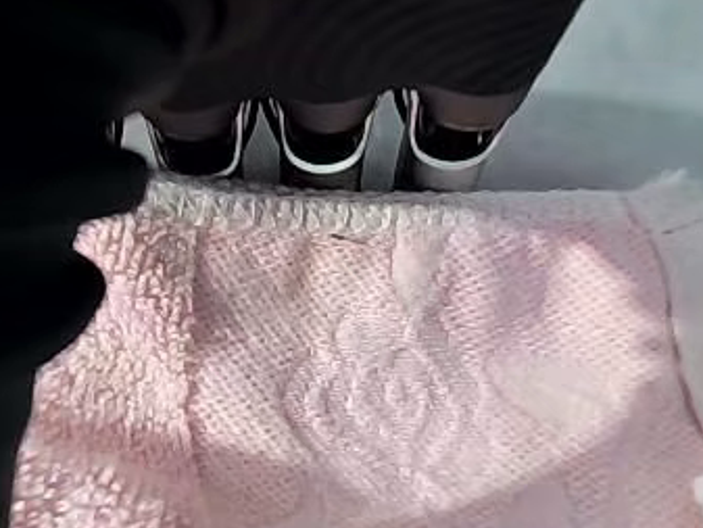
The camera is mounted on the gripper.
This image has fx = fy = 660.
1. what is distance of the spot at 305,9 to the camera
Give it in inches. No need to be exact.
3 inches
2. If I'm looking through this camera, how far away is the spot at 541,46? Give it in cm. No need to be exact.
10 centimeters
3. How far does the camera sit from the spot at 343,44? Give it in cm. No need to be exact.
9 centimeters
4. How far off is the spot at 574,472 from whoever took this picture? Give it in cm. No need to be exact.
13 centimeters
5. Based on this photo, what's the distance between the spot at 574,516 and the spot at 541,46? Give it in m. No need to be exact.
0.08 meters
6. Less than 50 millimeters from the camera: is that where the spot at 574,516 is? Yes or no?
no
